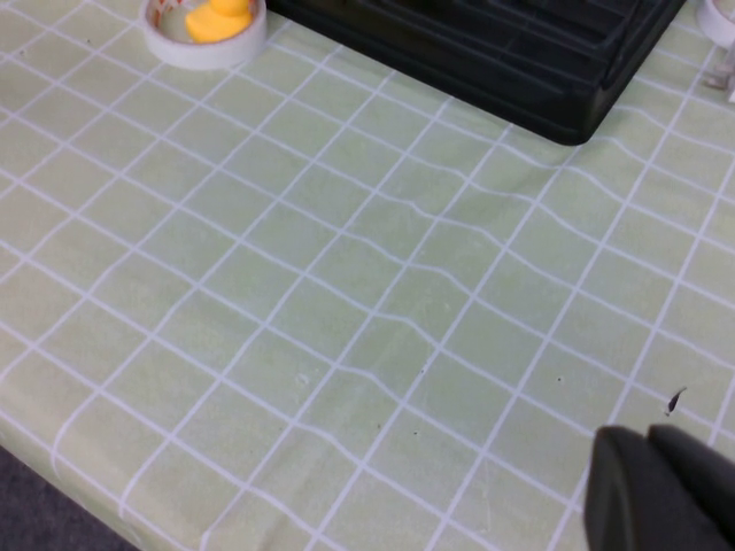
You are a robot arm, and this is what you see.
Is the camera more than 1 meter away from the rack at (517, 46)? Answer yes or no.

No

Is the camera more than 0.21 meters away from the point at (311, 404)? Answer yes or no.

Yes

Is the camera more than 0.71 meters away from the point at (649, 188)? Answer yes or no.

No

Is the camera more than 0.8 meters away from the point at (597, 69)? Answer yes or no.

No

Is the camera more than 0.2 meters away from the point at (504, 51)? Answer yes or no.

Yes

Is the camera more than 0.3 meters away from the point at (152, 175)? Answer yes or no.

Yes

